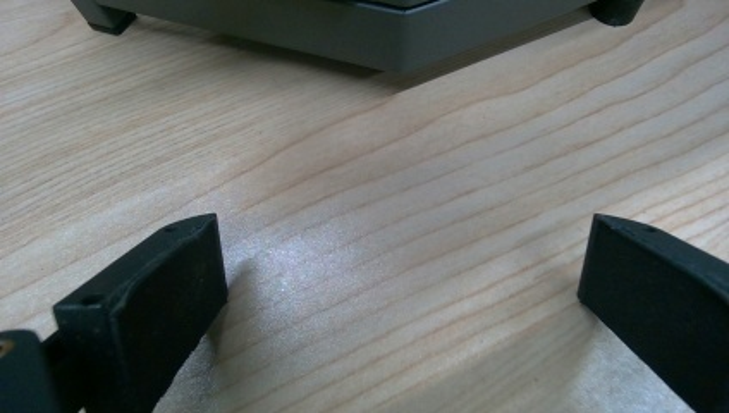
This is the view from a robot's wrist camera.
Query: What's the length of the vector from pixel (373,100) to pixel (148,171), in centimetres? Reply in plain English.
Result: roughly 8.7 cm
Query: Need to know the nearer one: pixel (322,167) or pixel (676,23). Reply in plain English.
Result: Pixel (322,167) is the nearer one.
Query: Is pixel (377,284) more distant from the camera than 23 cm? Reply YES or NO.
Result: NO
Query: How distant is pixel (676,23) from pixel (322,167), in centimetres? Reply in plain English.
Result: Around 17.4 cm.
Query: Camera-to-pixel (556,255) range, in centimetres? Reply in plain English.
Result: It's roughly 11.7 cm from the lens.
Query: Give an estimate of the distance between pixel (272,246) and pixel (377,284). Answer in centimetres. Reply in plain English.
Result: Estimated: 3.6 cm.
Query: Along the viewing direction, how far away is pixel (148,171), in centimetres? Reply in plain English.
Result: 13.3 cm from the camera.
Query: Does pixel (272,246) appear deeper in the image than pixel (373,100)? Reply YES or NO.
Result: NO
